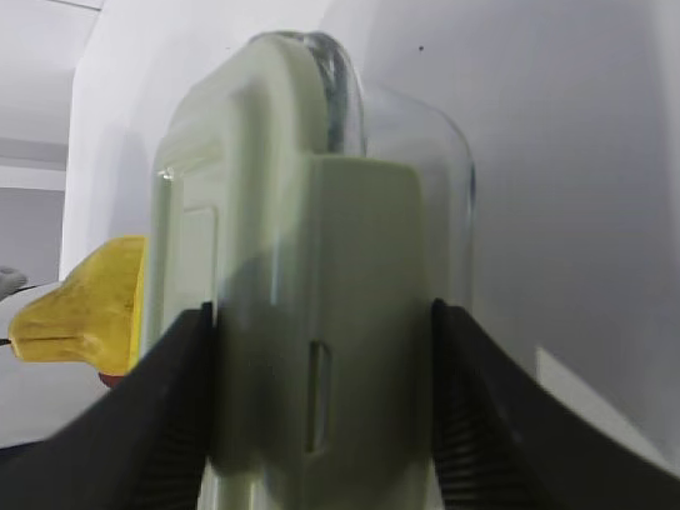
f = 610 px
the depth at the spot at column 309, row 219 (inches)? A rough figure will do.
4
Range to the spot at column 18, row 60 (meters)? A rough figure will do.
0.83
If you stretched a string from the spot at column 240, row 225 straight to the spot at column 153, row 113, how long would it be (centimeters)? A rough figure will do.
36
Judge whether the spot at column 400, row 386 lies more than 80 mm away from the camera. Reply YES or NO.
YES
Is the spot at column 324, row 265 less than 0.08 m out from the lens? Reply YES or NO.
NO
